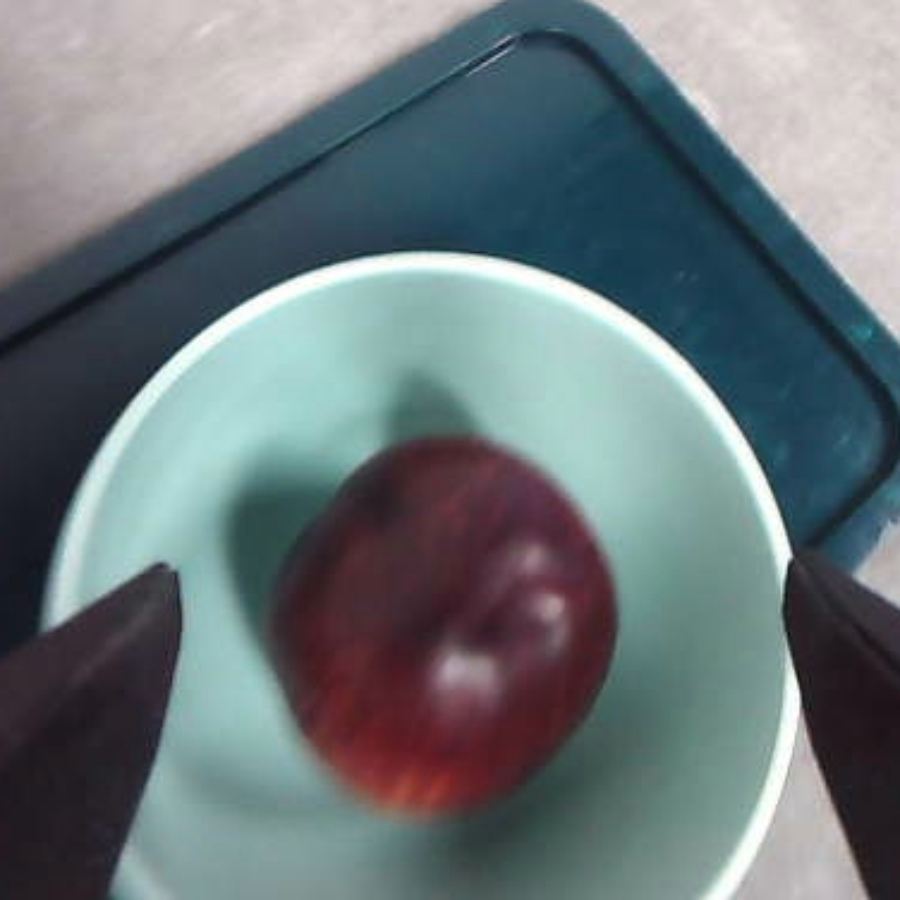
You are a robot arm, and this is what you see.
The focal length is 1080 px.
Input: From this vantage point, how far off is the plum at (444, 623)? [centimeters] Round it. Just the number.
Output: 17
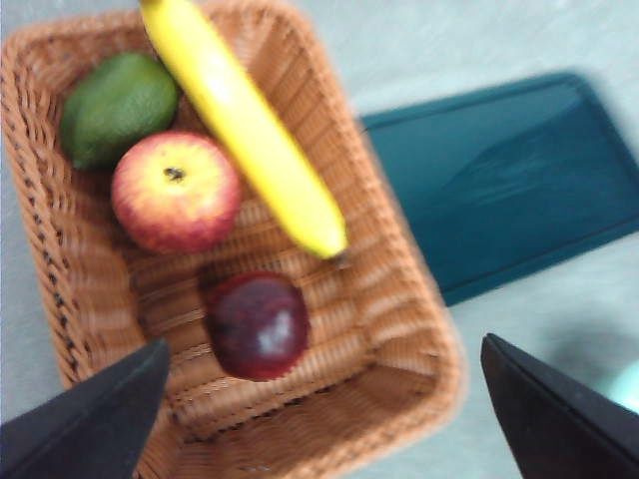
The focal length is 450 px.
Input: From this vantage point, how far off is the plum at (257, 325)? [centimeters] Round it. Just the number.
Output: 23
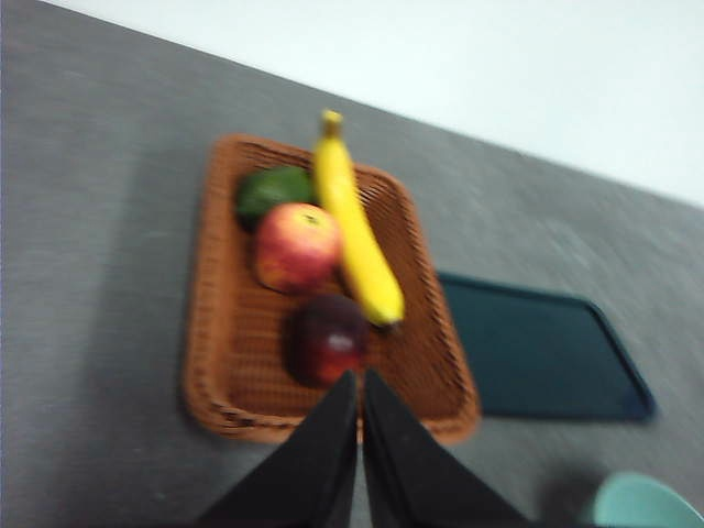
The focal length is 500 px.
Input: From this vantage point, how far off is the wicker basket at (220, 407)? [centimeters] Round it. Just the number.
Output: 27
